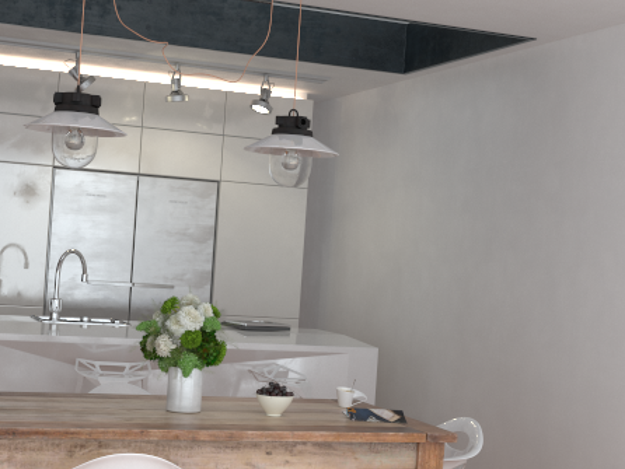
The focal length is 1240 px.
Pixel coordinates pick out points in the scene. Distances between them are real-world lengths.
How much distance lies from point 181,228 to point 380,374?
1676mm

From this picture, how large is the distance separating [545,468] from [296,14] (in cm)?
303

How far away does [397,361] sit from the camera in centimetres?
771

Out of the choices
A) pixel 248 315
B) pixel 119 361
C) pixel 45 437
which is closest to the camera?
pixel 45 437

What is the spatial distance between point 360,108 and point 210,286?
5.24 ft

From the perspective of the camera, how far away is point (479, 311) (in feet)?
22.2

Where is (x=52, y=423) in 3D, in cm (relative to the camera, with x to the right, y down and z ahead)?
(-86, 63, 412)

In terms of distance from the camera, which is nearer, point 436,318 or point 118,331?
point 118,331

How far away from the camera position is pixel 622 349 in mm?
5518

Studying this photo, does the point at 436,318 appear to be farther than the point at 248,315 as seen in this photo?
No

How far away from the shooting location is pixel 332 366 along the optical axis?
6.70 metres

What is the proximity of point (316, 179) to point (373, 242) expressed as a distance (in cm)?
124

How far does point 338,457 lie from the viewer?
4416 millimetres

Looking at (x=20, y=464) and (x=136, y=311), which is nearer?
(x=20, y=464)

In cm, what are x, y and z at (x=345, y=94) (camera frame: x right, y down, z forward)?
(23, -98, 876)

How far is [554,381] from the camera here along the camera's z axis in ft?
19.8

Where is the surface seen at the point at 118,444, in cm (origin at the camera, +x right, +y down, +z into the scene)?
(-65, 70, 414)

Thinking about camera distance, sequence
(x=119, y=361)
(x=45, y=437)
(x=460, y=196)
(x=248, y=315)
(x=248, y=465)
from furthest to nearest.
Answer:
(x=248, y=315) > (x=460, y=196) > (x=119, y=361) > (x=248, y=465) > (x=45, y=437)

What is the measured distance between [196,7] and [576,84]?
7.57 ft

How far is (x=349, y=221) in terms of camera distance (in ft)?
28.2

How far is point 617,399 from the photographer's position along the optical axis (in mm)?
5529

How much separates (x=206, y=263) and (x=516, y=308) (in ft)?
8.88

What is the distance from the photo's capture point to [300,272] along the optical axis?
868 centimetres
